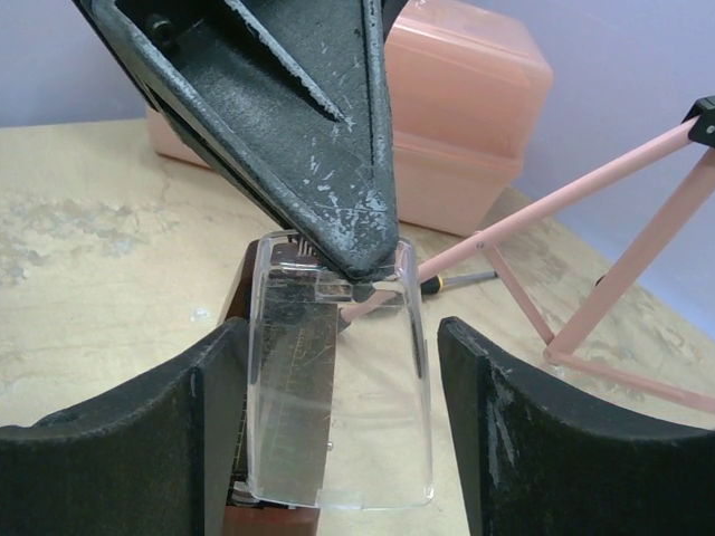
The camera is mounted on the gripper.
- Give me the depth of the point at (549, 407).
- That's 8 centimetres.
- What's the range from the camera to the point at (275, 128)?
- 10 centimetres from the camera.
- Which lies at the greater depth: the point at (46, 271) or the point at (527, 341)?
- The point at (527, 341).
